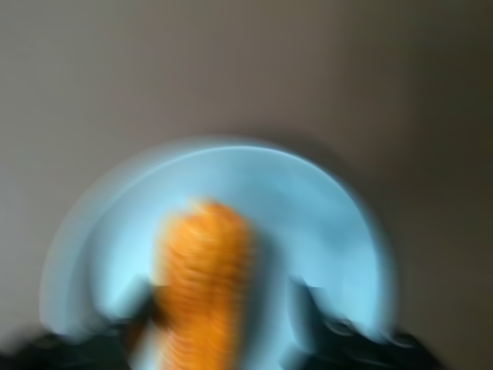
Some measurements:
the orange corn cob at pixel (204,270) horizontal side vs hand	left
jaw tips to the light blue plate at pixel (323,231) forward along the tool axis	28mm
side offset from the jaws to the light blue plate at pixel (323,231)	right 55mm
